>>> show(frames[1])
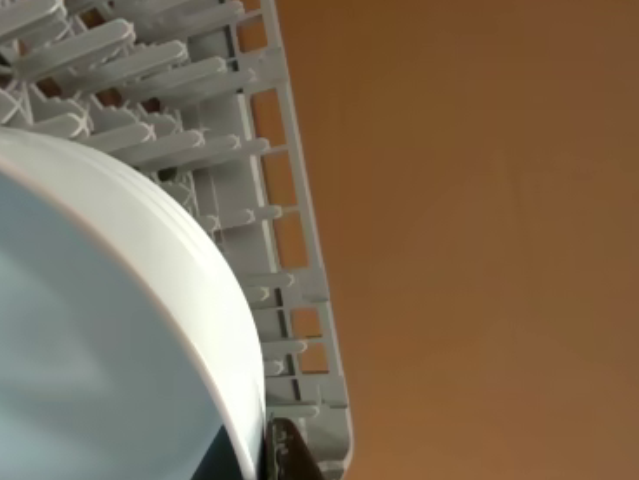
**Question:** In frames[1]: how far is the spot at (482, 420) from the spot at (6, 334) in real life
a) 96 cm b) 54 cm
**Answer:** b

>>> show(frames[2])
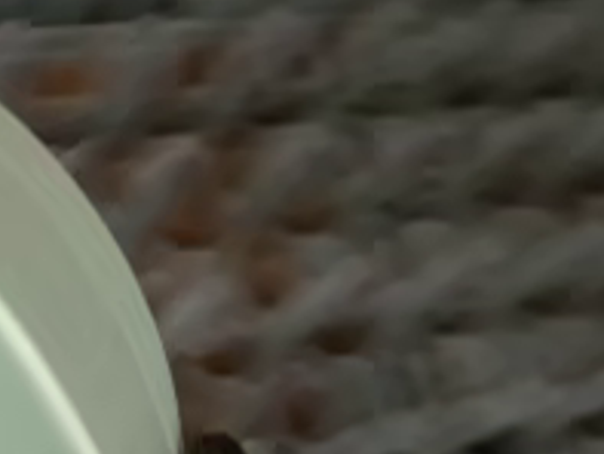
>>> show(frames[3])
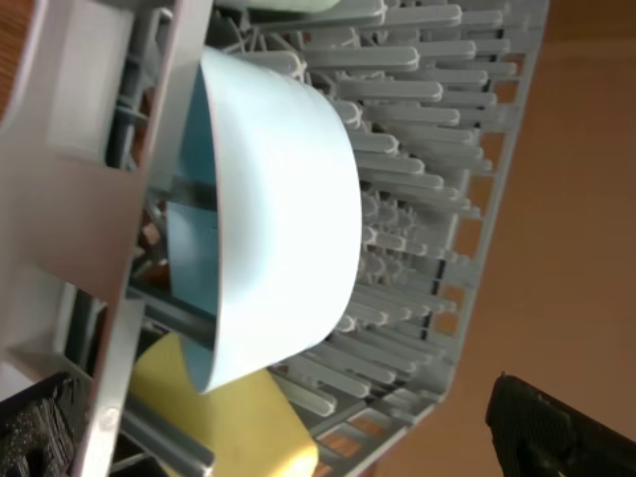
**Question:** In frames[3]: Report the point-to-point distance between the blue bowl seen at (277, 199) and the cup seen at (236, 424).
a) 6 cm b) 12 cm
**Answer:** b

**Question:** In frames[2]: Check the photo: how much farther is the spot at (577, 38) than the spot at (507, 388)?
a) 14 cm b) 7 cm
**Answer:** b

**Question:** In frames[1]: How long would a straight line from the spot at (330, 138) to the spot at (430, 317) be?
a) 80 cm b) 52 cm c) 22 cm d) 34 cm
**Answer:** c

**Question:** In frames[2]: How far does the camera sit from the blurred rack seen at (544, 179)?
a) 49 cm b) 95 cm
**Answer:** a

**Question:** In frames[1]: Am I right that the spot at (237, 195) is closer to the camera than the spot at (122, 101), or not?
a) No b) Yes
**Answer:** a

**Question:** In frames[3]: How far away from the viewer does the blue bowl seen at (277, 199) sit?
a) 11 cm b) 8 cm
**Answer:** a

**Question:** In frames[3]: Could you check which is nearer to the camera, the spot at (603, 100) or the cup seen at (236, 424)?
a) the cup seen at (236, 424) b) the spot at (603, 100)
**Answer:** a

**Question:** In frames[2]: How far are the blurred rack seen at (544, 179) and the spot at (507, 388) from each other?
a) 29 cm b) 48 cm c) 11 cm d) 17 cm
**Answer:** c

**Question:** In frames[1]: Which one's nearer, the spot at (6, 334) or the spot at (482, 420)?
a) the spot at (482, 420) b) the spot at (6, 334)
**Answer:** b

